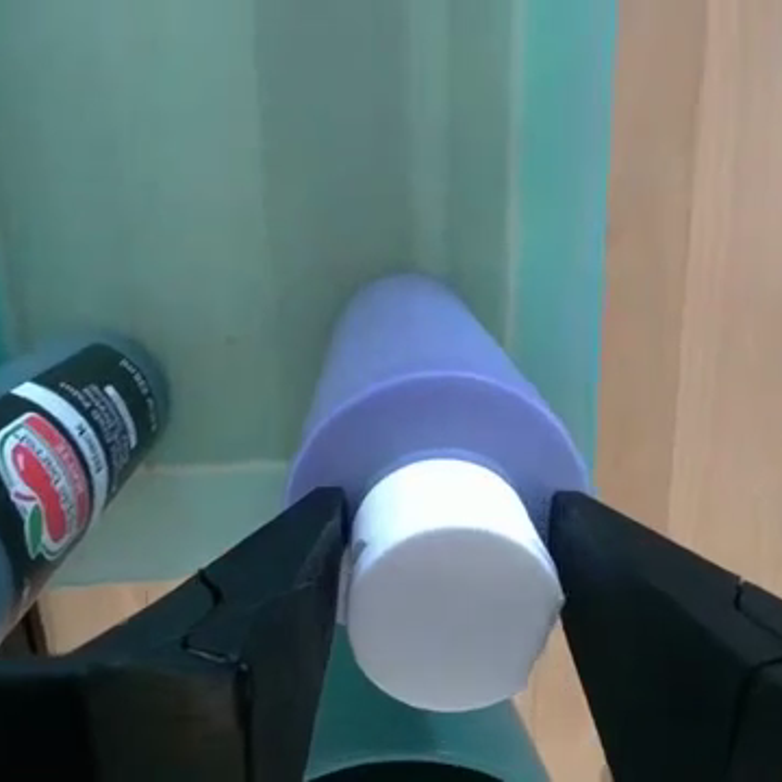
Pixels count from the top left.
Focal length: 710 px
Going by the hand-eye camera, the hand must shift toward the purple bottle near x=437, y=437 up.
